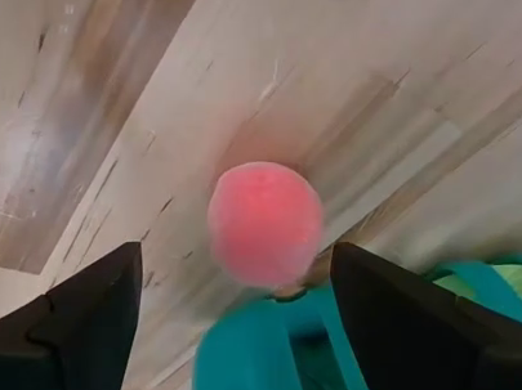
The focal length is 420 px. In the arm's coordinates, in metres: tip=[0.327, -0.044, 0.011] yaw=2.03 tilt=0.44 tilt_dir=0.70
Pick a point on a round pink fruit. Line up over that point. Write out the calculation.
Round pink fruit: pixel (266, 222)
Spot straight below the gripper: (246, 263)
Gap right in the picture ≈ 0.005 m
Gap up in the picture ≈ 0.014 m
Picture right, in the arm's axes = (cos(yaw), sin(yaw)) = (cos(2.03), sin(2.03)) = (-0.443, 0.896)
Picture up, in the arm's axes = (-sin(yaw), cos(yaw)) = (-0.896, -0.443)
Move = gap right × picture right + gap up × picture up = 0.005 × (-0.443, 0.896) + 0.014 × (-0.896, -0.443) = (-0.015, -0.002) m
Goal = tip + move = (0.327, -0.044) + (-0.015, -0.002) = (0.312, -0.046) m
Distance to move = √((-0.015)² + (-0.002)²) = 0.015 m
Lined up before moving (within 0.02 m)? 0.015 < 0.02, so yes
